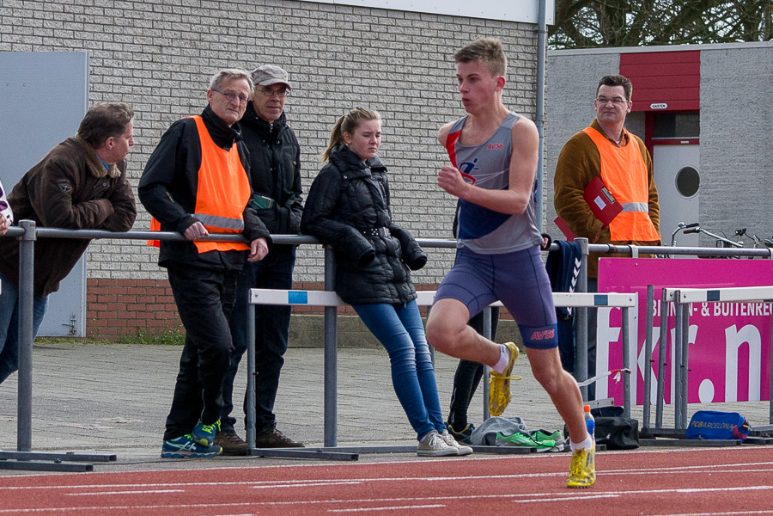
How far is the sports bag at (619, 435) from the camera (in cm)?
1684.4
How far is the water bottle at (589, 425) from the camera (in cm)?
1536.7
